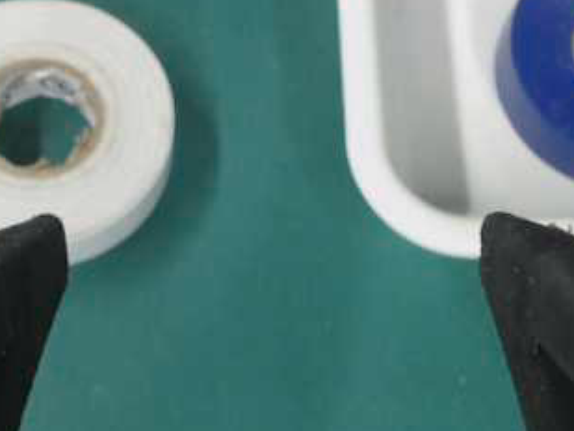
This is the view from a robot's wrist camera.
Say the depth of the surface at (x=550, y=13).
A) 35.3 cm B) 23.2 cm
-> A
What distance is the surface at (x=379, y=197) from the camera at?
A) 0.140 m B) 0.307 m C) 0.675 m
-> B
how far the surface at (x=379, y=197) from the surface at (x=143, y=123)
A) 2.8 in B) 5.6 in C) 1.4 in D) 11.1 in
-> A
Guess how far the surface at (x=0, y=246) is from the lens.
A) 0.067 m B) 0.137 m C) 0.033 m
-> B
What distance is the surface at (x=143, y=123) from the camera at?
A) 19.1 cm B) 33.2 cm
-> B
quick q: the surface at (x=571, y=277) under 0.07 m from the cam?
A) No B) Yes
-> A
